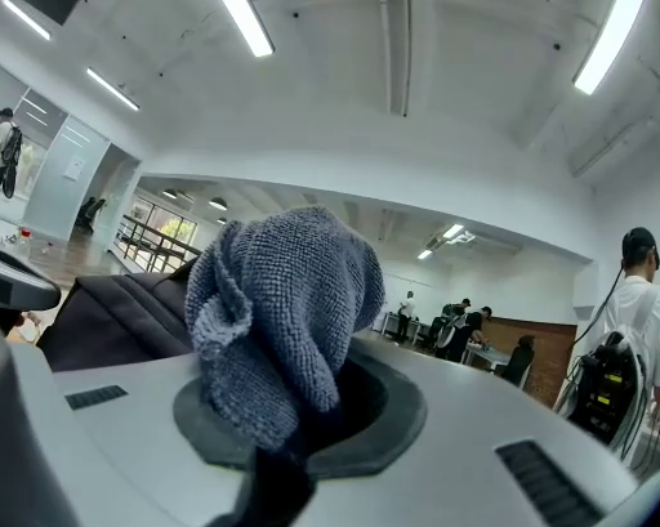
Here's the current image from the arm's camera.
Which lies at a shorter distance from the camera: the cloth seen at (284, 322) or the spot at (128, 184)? cloth seen at (284, 322)
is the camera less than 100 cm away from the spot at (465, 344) nope
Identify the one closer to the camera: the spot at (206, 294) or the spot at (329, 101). spot at (206, 294)
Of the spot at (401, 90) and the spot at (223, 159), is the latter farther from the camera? yep
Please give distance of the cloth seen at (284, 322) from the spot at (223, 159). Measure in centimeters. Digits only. 343
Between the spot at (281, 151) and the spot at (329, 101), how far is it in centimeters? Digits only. 105
